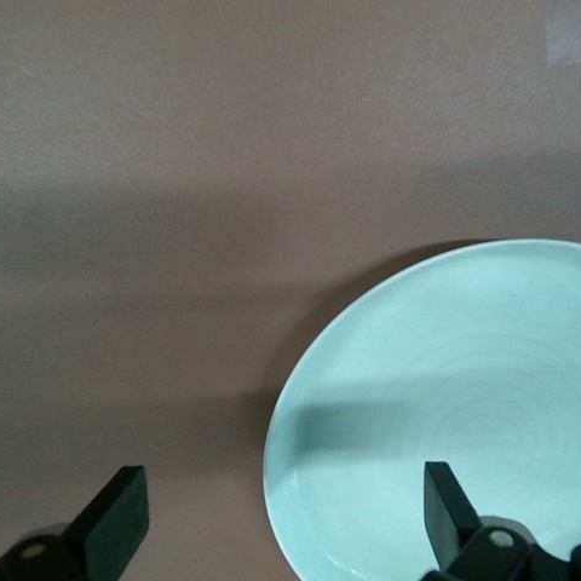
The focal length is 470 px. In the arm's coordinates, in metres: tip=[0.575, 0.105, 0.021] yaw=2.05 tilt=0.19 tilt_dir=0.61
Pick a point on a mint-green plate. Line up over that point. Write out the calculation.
Mint-green plate: at (533, 363)
Spot straight below the gripper: (289, 433)
Error right in the picture ≈ 0.098 m
Error up in the picture ≈ 0.024 m
Picture right, in the arm's axes = (cos(yaw), sin(yaw)) = (cos(2.05), sin(2.05)) = (-0.461, 0.887)
Picture up, in the arm's axes = (-sin(yaw), cos(yaw)) = (-0.887, -0.461)
Move = error right × picture right + error up × picture up = 0.098 × (-0.461, 0.887) + 0.024 × (-0.887, -0.461) = (-0.066, 0.076) m
Goal = tip + move = (0.575, 0.105) + (-0.066, 0.076) = (0.509, 0.181) m
Distance to move = √((-0.066)² + 0.076²) = 0.101 m
Lined up before moving (within 0.02 m)? 0.101 ≥ 0.02, so no
